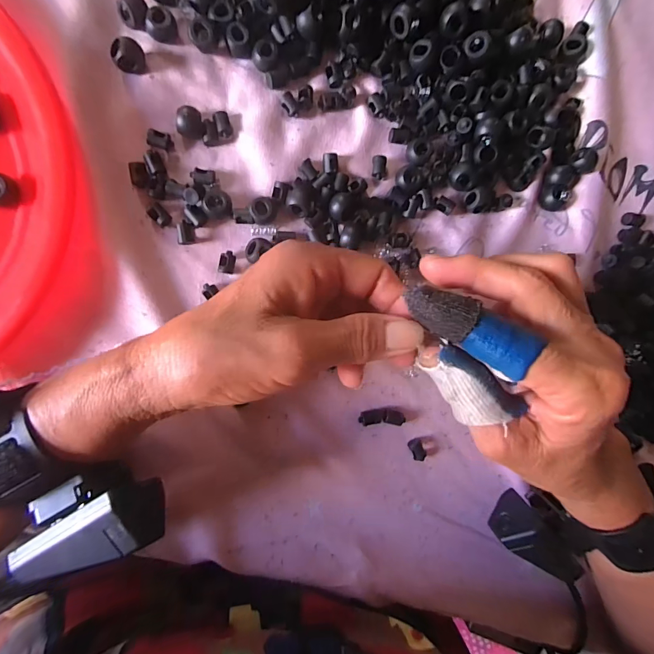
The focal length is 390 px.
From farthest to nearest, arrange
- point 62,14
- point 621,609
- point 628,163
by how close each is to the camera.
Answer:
point 628,163 → point 621,609 → point 62,14

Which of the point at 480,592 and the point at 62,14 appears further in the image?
the point at 480,592

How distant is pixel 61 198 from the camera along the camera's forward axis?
0.209 meters

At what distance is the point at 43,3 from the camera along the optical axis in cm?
21.9

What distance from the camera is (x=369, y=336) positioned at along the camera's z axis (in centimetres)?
17.5

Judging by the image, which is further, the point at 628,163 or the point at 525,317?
the point at 628,163

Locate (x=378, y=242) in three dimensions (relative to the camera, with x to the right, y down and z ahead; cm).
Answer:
(3.5, -5.7, 26.2)

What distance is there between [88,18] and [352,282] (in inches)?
8.74

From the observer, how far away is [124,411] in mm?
163

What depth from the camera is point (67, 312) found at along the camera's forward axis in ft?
0.737

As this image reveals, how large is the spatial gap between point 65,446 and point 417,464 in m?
0.212

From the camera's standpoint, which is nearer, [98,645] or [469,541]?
[98,645]

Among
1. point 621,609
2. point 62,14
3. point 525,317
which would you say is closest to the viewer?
point 525,317

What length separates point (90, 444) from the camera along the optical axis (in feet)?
0.562

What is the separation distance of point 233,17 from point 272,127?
0.214ft

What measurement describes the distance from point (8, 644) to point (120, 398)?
0.216 m

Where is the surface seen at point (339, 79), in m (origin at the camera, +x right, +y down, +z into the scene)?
(0.008, -0.161, 0.250)

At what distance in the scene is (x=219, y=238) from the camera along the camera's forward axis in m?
0.249

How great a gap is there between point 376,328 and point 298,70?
183 mm

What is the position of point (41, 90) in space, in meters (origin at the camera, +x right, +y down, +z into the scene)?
(-0.154, -0.128, 0.208)

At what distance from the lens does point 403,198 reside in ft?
0.843

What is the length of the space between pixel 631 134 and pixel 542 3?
115mm

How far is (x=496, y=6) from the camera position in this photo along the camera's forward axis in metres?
0.257
